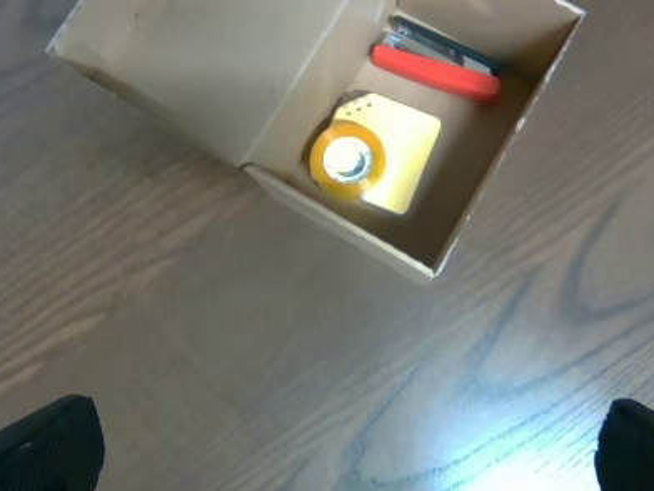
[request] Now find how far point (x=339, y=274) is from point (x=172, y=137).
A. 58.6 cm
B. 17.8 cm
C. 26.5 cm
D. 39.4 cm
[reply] B
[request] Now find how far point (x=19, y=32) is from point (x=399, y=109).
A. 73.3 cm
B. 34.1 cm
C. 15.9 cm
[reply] B
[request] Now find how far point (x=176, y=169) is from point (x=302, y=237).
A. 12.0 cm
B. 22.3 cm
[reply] A
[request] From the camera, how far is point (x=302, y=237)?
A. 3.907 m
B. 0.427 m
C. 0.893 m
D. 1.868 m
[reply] B
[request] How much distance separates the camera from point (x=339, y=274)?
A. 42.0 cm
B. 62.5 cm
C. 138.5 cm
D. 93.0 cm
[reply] A
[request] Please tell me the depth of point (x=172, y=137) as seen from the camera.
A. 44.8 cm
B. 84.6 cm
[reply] A
